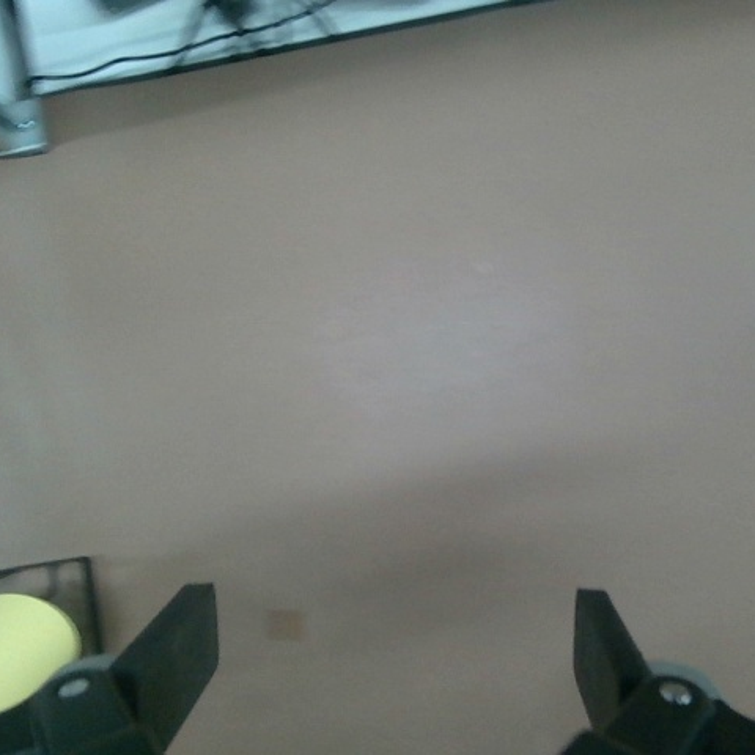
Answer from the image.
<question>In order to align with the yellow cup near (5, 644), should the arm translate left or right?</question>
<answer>left</answer>
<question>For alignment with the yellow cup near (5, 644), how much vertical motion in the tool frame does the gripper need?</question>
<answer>down by 125 mm</answer>
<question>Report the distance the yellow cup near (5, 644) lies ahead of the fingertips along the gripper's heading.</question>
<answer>roughly 194 mm</answer>
